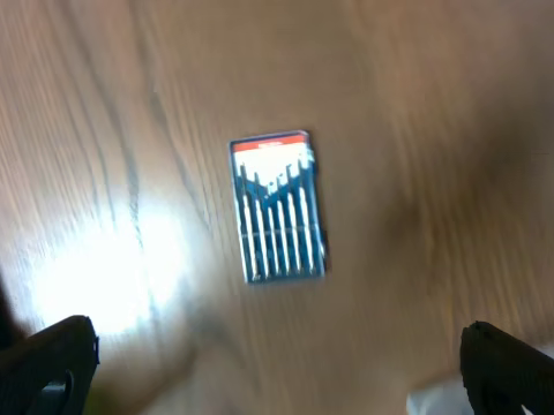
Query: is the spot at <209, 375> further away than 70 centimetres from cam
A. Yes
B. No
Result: B
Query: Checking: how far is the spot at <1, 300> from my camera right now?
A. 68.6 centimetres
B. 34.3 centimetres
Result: B
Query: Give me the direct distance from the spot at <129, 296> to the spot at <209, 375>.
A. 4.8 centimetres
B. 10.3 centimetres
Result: B
